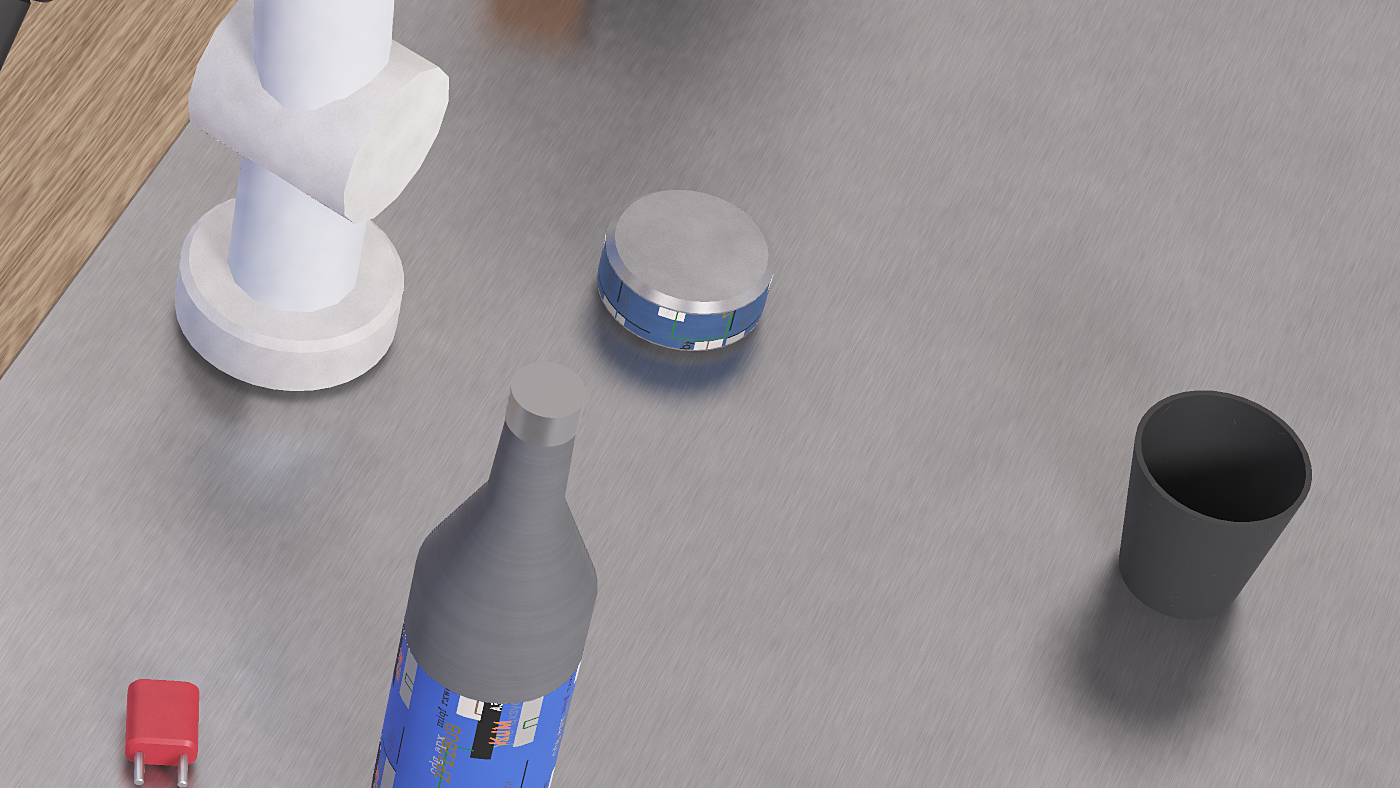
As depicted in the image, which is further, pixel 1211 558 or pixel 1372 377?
pixel 1372 377

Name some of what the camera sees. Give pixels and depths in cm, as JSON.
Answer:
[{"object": "plug", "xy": [162, 726], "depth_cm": 198.1}, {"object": "can", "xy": [685, 270], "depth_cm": 220.6}]

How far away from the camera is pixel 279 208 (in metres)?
2.094

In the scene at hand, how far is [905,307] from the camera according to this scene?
2.266m

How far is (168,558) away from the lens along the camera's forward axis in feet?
6.792

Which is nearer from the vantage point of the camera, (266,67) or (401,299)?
(266,67)

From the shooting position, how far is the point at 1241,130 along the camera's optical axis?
240.1 cm

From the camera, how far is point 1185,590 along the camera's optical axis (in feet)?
7.003

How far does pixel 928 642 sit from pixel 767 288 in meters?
0.210

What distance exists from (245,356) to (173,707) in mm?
215

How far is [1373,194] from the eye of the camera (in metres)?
2.385

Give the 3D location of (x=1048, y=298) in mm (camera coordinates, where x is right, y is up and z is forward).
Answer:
(177, 49, 2288)

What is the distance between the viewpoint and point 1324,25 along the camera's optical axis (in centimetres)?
247.2

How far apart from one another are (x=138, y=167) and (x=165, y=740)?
1.453 meters

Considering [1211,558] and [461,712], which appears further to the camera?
[1211,558]

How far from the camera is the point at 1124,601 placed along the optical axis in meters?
2.156

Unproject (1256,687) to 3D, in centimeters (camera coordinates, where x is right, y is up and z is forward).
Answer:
(26.4, -13.9, 213.4)

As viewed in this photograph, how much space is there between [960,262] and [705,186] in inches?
5.35
